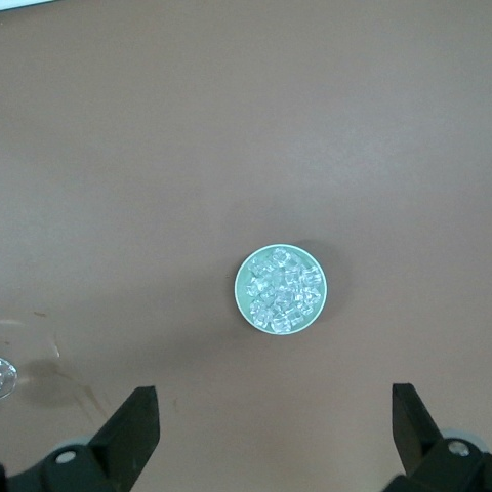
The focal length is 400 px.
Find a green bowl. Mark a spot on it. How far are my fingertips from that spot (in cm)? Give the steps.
Where the fingertips would meet: at (275, 392), depth ≈ 16.4 cm
Green bowl: at (243, 277), depth ≈ 59.0 cm
Forward = object depth - fingertip depth = 59.0 - 16.4 = 42.6 cm
Right of the fingertips ≈ -7.6 cm
Down from the fingertips ≈ -1.6 cm
Distance = √(forward² + right² + down²) = √(42.6² + (-7.6)² + (-1.6)²) = 43.3 cm
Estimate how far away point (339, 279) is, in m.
0.630
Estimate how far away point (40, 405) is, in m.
0.647
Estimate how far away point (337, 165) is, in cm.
61.1
